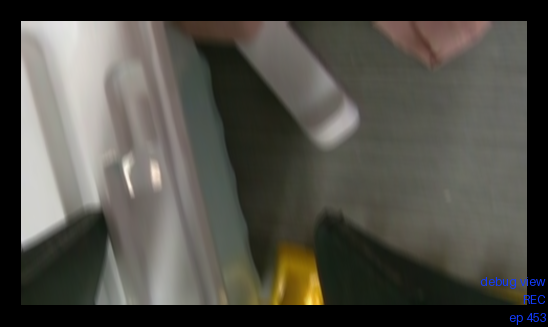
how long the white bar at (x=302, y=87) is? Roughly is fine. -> roughly 7 centimeters
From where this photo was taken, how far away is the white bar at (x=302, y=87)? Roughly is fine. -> roughly 25 centimeters
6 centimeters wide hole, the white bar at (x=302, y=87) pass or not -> yep
